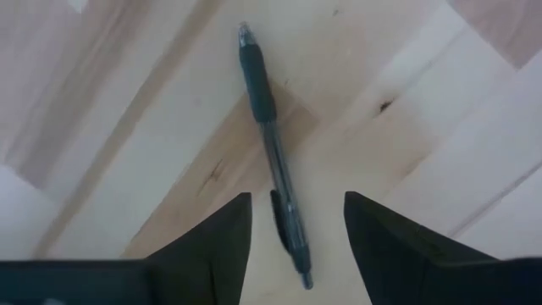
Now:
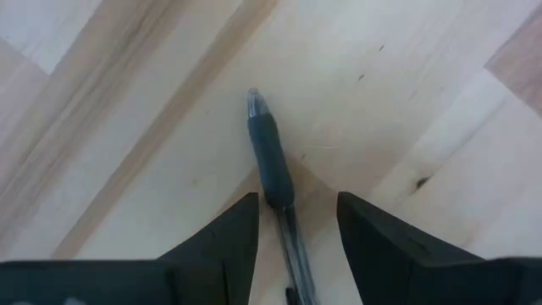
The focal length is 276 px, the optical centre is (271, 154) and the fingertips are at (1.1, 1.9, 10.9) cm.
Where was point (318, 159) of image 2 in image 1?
[298, 85]
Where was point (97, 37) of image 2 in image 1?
out of view
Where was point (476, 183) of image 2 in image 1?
[432, 108]
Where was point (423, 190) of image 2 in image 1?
[386, 113]
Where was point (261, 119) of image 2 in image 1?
[249, 50]
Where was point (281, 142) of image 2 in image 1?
[267, 71]
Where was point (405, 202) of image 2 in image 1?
[370, 122]
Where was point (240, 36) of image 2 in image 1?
out of view
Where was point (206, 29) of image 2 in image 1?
out of view
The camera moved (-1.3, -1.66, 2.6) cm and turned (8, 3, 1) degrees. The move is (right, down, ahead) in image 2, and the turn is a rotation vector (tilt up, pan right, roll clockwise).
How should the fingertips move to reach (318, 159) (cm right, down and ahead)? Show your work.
In image 1: (298, 85)
Lens distortion: small
Without the rotation = (298, 85) rotated by (-8, -3, -1) degrees = (282, 125)
Shift in x = 282 - 318 = -36 px
Pixels from centre = 282 - 271 = 11 px
Depth = (focal length × move right - pixels from centre × move ahead) / shift = (276 × (-1.3) - 11 × 2.6) / (-36) = (-358.8 - 28.6) / (-36) = -387.4 / (-36) = 10.8 cm
Right of the camera = (x - centre x) × depth / focal length = (318 - 271) × 10.8 / 276 = 1.8 cm
Down from the camera = (y - centre y) × depth / focal length = (159 - 154) × 10.8 / 276 = 0.2 cm
Offset = (right, down, depth) - fingertips = (1.8, 0.2, 10.8) - (1.1, 1.9, 10.9) = (0.7, -1.7, -0.1) cm
Is that point where the fingertips would close? maybe
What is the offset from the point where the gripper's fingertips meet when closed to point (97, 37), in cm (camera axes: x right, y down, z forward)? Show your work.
In image 1: out of view, so can't triangulate
Estimated depth ≈ 10.7 cm
Right of the camera = (x - centre x) × depth / focal length = (97 - 271) × 10.7 / 276 = -6.7 cm
Down from the camera = (y - centre y) × depth / focal length = (37 - 154) × 10.7 / 276 = -4.5 cm
Offset = (right, down, depth) - fingertips = (-6.7, -4.5, 10.7) - (1.1, 1.9, 10.9) = (-7.8, -6.4, -0.2) cm
Is that point where the fingertips would close? no
